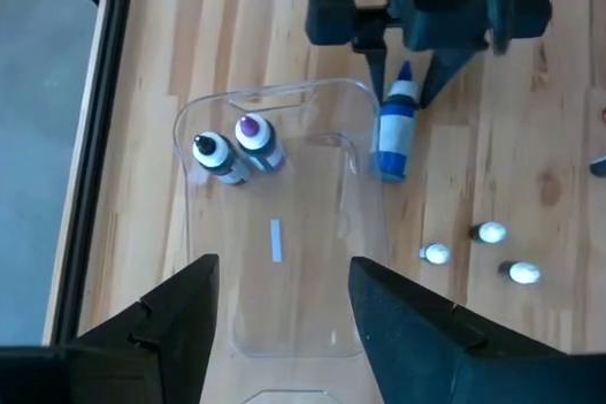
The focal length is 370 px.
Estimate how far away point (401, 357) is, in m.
0.08
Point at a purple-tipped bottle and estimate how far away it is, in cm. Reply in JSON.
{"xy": [260, 145], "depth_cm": 32.1}
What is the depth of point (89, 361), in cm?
3.6
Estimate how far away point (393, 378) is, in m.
0.08
